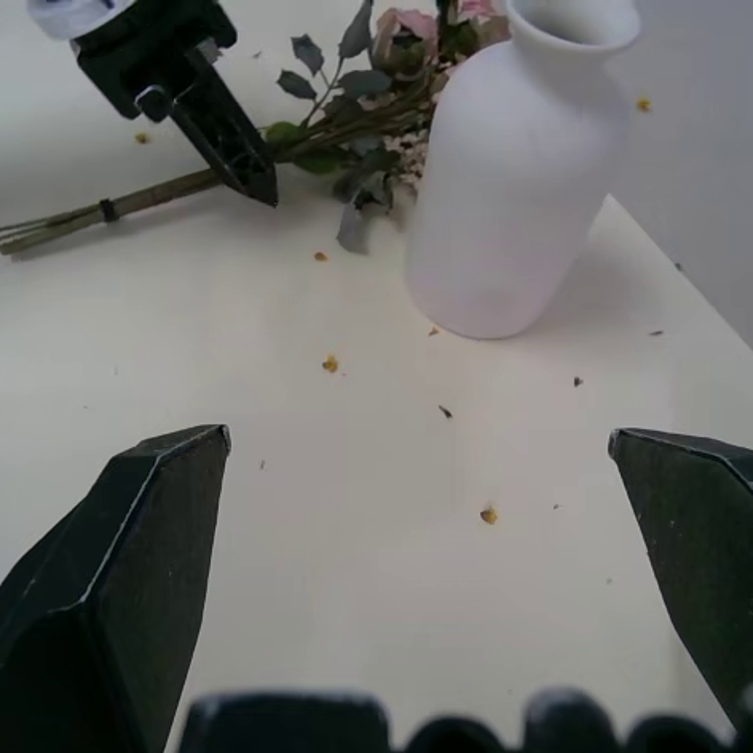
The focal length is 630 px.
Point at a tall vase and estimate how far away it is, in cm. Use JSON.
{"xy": [532, 118], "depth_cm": 22.7}
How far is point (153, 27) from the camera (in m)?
0.254
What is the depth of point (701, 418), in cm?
31.9
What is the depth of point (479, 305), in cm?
29.7
